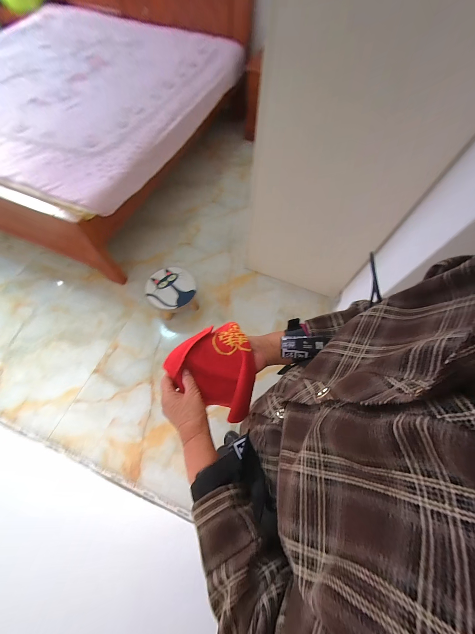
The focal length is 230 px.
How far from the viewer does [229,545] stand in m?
0.232

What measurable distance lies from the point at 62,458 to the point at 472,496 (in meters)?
1.266

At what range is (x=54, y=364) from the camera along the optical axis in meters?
1.240

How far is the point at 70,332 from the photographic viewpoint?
1267 mm

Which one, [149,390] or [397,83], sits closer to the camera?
[397,83]

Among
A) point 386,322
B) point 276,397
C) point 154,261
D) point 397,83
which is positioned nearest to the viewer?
point 386,322

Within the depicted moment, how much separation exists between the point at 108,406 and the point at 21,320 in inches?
30.31

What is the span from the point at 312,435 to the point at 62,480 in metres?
1.136

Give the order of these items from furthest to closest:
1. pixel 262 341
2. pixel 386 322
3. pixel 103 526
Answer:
pixel 103 526
pixel 262 341
pixel 386 322

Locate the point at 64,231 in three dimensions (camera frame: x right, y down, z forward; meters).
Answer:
(-0.902, -0.444, 1.203)

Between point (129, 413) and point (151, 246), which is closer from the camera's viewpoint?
point (129, 413)

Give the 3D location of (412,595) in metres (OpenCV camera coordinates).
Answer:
(0.074, 0.117, 0.097)

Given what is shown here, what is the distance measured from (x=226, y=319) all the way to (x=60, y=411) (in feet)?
3.121

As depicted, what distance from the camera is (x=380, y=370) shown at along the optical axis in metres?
0.168

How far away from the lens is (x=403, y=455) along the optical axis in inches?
4.90

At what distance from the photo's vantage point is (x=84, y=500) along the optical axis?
2.783ft

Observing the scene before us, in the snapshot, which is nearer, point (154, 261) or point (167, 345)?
point (167, 345)

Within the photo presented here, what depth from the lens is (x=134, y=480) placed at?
995mm

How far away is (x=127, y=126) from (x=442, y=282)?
1.611m

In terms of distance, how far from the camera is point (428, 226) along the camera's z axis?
0.719m

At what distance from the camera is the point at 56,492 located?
841 mm

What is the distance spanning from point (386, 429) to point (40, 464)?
123.2 cm

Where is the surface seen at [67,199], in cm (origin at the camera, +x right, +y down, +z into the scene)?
(-75.0, -51.6, 101.6)
